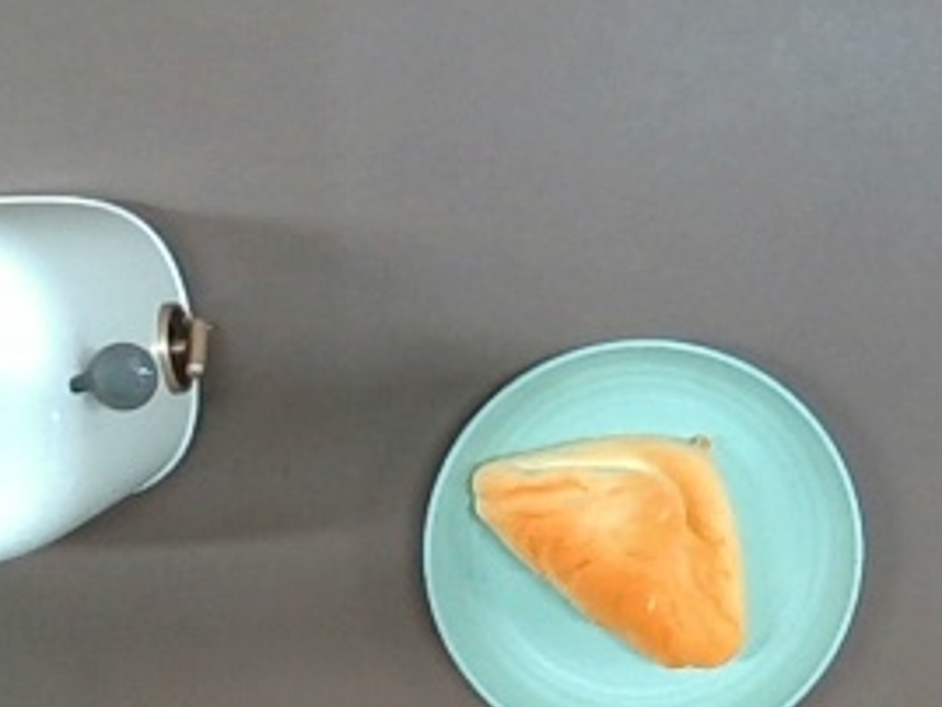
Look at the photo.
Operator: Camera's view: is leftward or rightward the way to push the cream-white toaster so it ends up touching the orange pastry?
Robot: Rightward.
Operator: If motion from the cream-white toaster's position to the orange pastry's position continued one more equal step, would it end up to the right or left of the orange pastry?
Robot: Right.
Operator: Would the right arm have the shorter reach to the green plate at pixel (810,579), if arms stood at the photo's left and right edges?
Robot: Yes.
